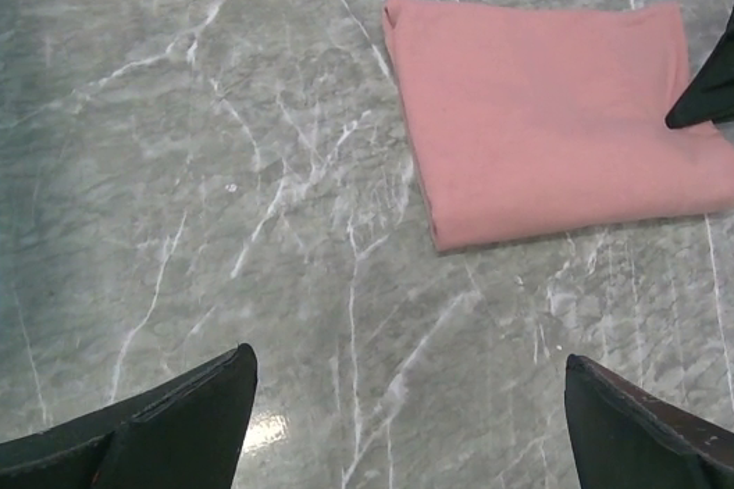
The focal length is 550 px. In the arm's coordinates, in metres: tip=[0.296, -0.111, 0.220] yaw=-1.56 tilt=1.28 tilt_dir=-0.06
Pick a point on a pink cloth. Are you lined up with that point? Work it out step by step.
Pink cloth: at (535, 109)
Where the gripper would land if it went straight down: (348, 450)
Error right in the image ≈ 0.129 m
Error up in the image ≈ 0.266 m
Image right, in the arm's axes = (cos(yaw), sin(yaw)) = (cos(-1.56), sin(-1.56)) = (0.011, -1.000)
Image up, in the arm's axes = (-sin(yaw), cos(yaw)) = (1.000, 0.011)
Move = error right · image right + error up · image up = 0.129 · (0.011, -1.000) + 0.266 · (1.000, 0.011) = (0.267, -0.126) m
New position = tip + move = (0.296, -0.111) + (0.267, -0.126) = (0.563, -0.237) m
Length of the move = √(0.267² + (-0.126)²) = 0.295 m
Lined up (within 0.02 m)? 0.295 ≥ 0.02, so no
